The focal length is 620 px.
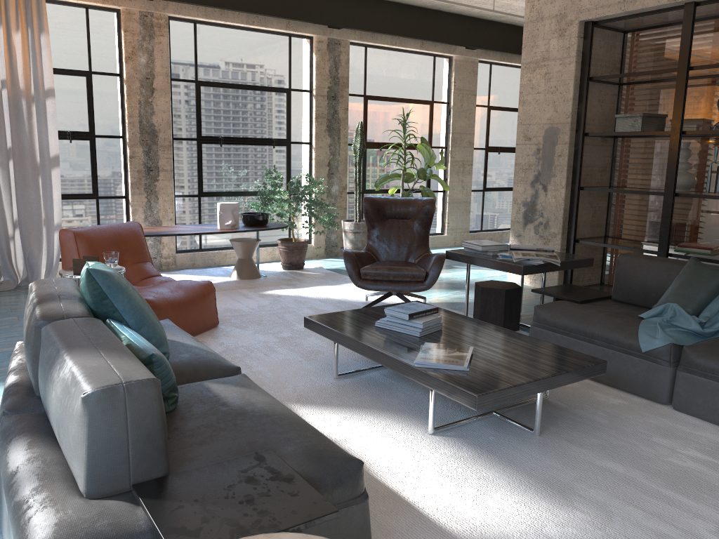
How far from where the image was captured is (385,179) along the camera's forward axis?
793cm

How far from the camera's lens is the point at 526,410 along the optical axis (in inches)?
128

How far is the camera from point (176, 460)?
1.91 m

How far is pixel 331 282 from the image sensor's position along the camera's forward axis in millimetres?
6390

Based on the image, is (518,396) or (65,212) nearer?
(518,396)

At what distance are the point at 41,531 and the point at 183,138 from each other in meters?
5.83

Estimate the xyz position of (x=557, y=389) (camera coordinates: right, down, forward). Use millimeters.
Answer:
(1135, 687, 3576)

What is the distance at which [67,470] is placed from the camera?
1827 mm

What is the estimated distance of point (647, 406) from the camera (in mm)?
3353

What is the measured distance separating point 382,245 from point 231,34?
3262 millimetres

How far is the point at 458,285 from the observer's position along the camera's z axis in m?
6.41

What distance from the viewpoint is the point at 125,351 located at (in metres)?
1.94

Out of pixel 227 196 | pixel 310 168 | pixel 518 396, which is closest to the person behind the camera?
pixel 518 396

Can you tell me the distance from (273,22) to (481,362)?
17.9 ft

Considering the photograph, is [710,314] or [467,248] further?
[467,248]

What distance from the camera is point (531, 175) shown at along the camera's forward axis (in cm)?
635

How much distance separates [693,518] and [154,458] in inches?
76.2

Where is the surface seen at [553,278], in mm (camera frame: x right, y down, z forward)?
(1941, 95, 6227)

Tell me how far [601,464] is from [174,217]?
5.38 metres

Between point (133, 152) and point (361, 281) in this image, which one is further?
point (133, 152)

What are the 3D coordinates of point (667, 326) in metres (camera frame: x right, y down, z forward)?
(1.73, 0.32, 3.50)

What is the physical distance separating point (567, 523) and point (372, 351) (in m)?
1.29

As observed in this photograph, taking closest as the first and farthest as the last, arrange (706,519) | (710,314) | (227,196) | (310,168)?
(706,519) < (710,314) < (227,196) < (310,168)
